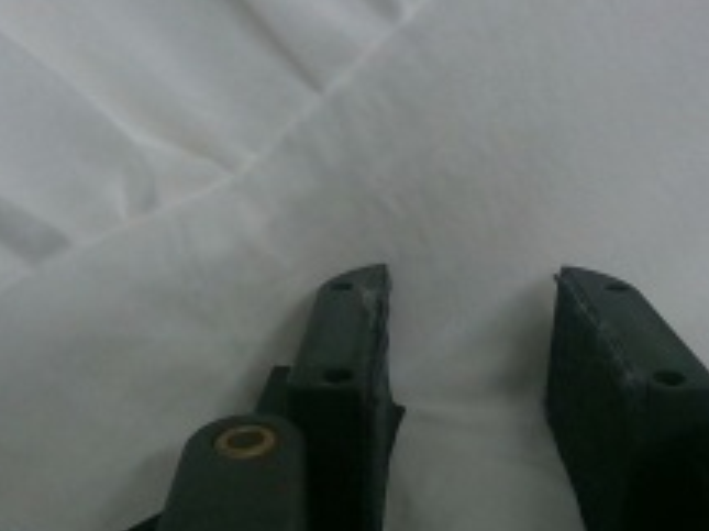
Seen from the camera, the point at (1, 196) lies at a depth of five inches.
In camera coordinates, the point at (268, 450) has a depth of three inches.
The depth of the point at (80, 476) is four inches.
Weighing the point at (344, 74) against the point at (120, 308) for camera distance, the nearer is the point at (120, 308).
The range from the camera to the point at (14, 150) is five inches.
As the crow flies, the point at (80, 476) to the point at (605, 67) is five inches.
The point at (1, 196) and the point at (120, 308) sit about one inch from each other.
From the look of it, the point at (605, 67) is six inches from the camera.
